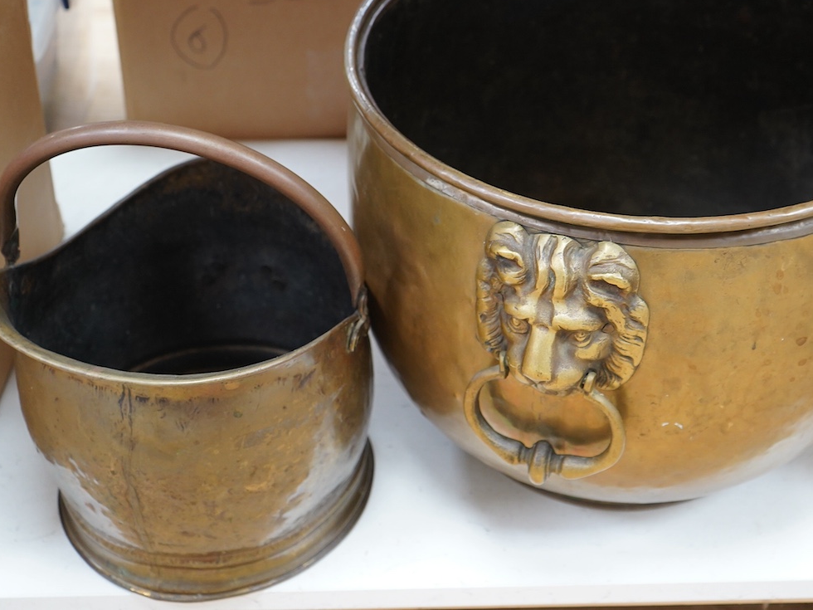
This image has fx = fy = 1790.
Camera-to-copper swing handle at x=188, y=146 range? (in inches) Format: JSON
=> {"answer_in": 45.7}
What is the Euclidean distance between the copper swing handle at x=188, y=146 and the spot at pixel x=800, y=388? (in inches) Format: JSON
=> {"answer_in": 16.8}
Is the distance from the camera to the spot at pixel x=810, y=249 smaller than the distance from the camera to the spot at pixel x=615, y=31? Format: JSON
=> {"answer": true}
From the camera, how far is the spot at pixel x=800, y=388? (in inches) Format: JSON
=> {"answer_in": 45.6}
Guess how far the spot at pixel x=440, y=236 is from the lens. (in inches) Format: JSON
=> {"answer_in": 45.0}
